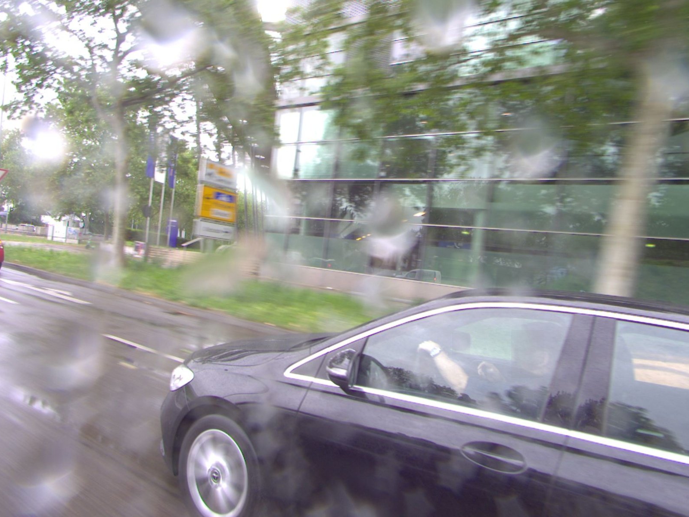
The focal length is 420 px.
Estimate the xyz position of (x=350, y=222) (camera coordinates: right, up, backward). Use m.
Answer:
(0.31, 1.69, -21.23)

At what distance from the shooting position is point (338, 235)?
248ft

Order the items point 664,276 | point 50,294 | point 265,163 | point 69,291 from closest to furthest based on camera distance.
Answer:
point 50,294 < point 69,291 < point 265,163 < point 664,276

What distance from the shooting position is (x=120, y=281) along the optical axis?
12.8 meters

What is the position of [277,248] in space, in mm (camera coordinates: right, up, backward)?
(-2170, 309, -13669)

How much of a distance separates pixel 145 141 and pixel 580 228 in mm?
18051

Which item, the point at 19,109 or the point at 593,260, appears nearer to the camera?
the point at 593,260

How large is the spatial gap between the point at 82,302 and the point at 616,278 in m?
11.0

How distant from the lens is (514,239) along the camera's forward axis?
17.1 meters

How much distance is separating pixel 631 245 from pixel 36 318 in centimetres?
1029

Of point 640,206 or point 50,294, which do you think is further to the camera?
point 50,294

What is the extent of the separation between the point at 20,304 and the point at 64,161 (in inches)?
1563

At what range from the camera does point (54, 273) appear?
13862 millimetres

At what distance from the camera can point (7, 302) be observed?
8.39 m

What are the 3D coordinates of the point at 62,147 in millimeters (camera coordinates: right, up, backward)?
(-26928, 10138, -40634)

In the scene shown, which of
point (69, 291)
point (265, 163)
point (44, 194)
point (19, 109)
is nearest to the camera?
point (69, 291)

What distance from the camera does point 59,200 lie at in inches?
1676

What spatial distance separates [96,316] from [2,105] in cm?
1630

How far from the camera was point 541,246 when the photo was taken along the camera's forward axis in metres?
16.5

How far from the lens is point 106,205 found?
46.7 m

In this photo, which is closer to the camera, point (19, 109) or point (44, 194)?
point (19, 109)

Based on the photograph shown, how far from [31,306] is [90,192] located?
38.6 meters

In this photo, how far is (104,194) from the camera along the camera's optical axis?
4639cm
